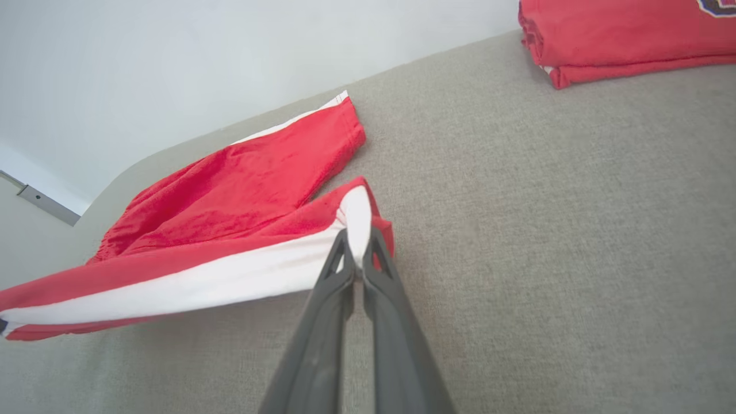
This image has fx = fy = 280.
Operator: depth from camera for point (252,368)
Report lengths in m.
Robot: 0.195 meters
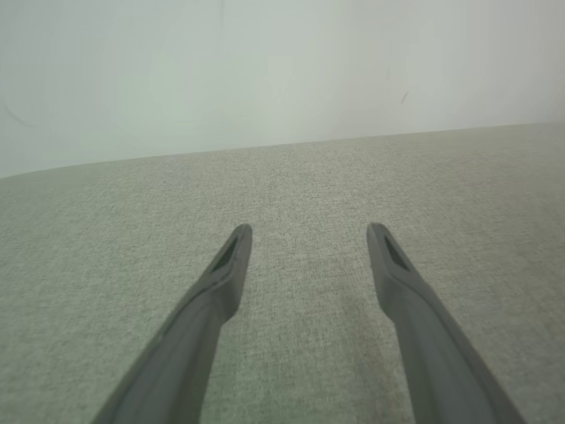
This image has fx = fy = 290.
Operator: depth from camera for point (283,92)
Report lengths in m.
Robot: 0.457 meters
